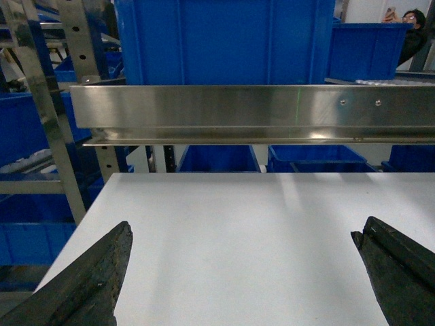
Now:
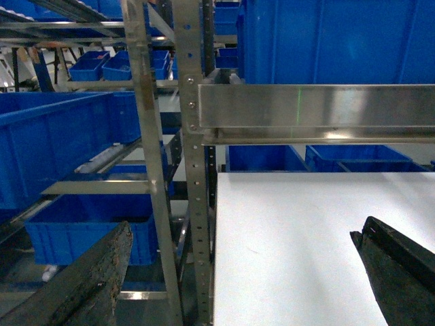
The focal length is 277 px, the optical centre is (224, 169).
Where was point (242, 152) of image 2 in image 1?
[205, 152]
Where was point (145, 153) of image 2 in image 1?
[53, 154]
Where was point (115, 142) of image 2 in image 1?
hidden
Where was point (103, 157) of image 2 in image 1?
[34, 157]
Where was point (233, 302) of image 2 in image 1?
hidden
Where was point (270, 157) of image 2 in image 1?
[233, 158]
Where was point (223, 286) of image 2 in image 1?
hidden
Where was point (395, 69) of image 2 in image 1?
[264, 69]
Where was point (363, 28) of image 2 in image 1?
[225, 28]
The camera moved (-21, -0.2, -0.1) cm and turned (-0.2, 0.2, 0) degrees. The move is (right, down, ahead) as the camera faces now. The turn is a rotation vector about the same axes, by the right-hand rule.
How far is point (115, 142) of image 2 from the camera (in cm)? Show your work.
In image 1: hidden, so can't triangulate
Depth by eye ≈ 92.9 cm
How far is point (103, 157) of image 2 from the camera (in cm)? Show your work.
In image 1: (34, 157)
Lens distortion: small
With the camera's turn undone = (34, 157) rotated by (0.2, -0.2, 0) degrees = (33, 156)
Shift in x = 33 − 103 = -70 px
Pixels from centre = 33 − 224 = -191 px
Depth = (focal length × move right − pixels from centre × move ahead) / shift = (277 × (-21) − (-191) × (-0.1)) / (-70) = (-5817 − 19.1) / (-70) = -5836.1 / (-70) = 83.4 cm
